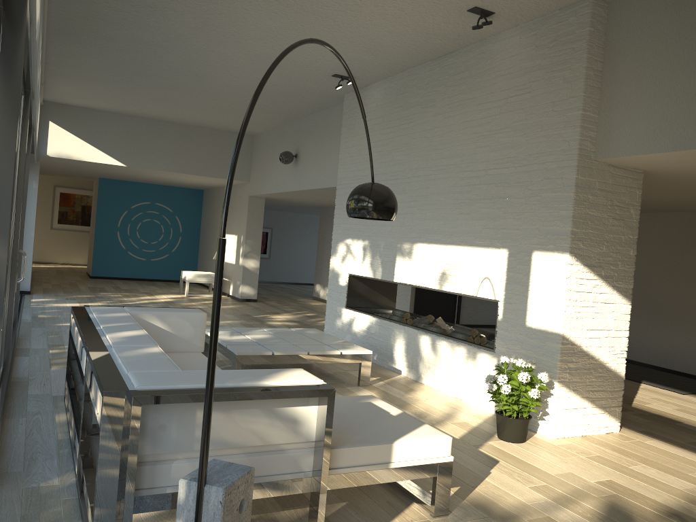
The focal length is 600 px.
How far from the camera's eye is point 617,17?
13.5ft

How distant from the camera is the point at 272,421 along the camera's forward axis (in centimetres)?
238

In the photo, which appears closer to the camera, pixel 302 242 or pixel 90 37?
pixel 90 37

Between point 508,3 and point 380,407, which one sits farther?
point 508,3

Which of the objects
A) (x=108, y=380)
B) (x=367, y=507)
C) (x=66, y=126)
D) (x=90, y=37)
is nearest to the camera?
(x=108, y=380)

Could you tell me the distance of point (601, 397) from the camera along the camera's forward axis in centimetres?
438

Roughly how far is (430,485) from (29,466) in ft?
6.59

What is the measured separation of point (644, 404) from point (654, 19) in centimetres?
337

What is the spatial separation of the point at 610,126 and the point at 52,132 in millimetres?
8495

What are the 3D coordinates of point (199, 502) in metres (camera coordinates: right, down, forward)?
(-0.44, 0.73, 1.77)

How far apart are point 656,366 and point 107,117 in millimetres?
8888

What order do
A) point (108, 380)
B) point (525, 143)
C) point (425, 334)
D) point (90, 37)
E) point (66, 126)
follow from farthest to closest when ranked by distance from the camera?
1. point (66, 126)
2. point (90, 37)
3. point (425, 334)
4. point (525, 143)
5. point (108, 380)

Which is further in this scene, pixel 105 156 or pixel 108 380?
pixel 105 156

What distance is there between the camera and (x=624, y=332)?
175 inches

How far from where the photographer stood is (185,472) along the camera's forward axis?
224 cm

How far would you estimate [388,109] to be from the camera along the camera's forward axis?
645cm

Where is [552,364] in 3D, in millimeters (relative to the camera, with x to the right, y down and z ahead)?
(1423, 776, 4198)

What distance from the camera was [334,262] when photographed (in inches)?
290

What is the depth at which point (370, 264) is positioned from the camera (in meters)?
6.55

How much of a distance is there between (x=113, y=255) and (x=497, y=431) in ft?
36.5

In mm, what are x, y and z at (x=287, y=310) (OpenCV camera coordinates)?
(-1047, 981, 10370)

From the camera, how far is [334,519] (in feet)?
8.75

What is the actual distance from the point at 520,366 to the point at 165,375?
2.51 m
